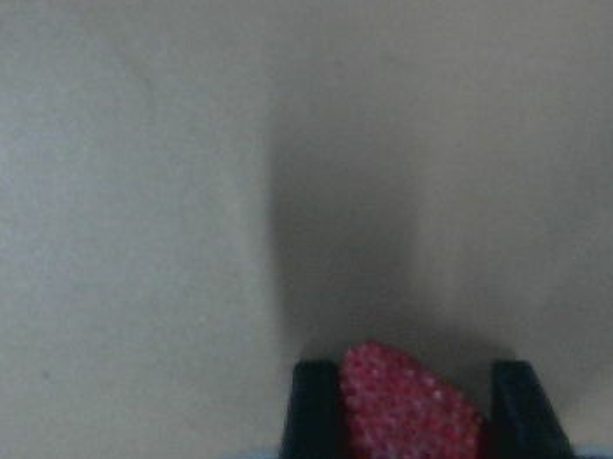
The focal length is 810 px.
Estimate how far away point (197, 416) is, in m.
0.153
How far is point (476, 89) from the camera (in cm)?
13.7
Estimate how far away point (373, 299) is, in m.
0.147
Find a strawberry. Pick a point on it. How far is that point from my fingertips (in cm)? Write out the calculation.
Where the fingertips would meet: pixel (412, 413), depth ≈ 16.0 cm
Strawberry: pixel (415, 432), depth ≈ 12.9 cm
Ahead = object depth - fingertip depth = 12.9 - 16.0 = -3.1 cm
Right of the fingertips ≈ -0.2 cm
Down from the fingertips ≈ -0.8 cm
Total distance = √(ahead² + right² + down²) = √((-3.1)² + (-0.2)² + (-0.8)²) = 3.2 cm
